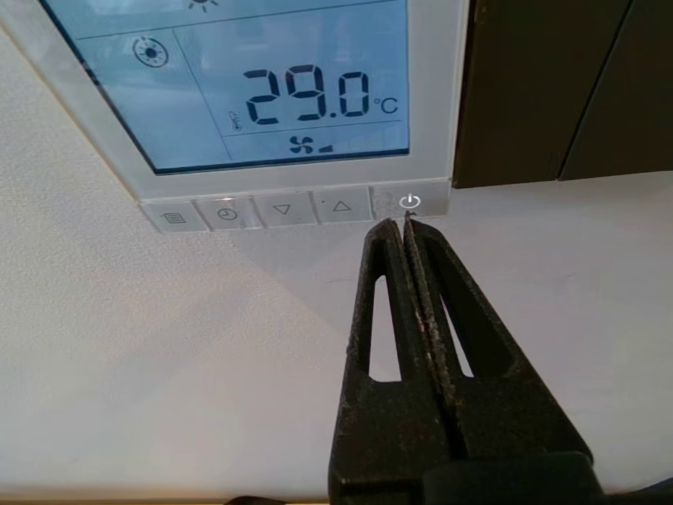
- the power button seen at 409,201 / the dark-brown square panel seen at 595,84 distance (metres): 0.052
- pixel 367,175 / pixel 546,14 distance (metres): 0.053
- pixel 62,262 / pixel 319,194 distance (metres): 0.128
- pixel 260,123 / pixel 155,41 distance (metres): 0.028
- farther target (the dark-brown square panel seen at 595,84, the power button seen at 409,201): power button
